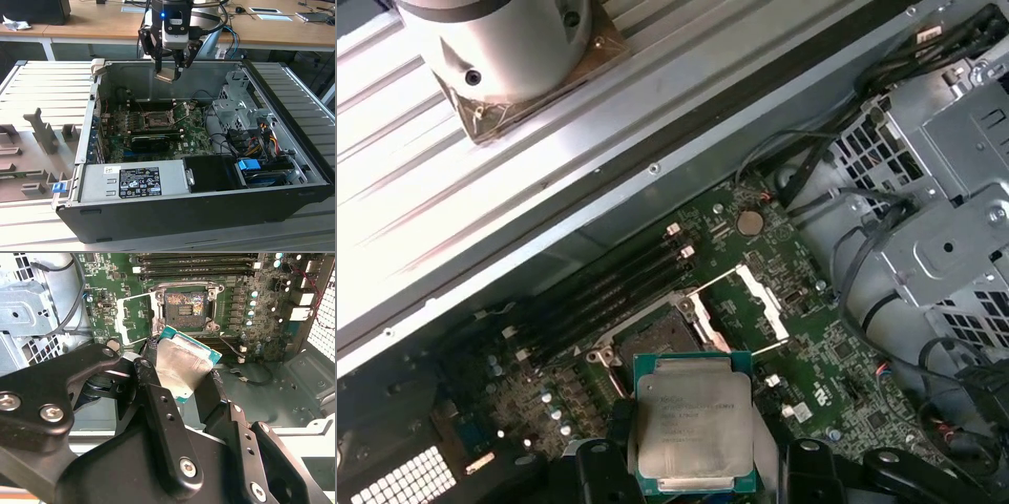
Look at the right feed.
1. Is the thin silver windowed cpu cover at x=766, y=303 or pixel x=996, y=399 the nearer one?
Pixel x=996, y=399
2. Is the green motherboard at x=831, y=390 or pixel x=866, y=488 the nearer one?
Pixel x=866, y=488
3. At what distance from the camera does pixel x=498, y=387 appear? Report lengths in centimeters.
Roughly 32.6 centimeters
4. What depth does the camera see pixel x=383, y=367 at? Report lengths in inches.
Roughly 9.5 inches
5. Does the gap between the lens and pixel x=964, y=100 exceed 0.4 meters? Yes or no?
No
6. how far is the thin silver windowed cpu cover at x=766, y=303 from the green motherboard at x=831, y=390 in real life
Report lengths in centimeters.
Roughly 8.4 centimeters
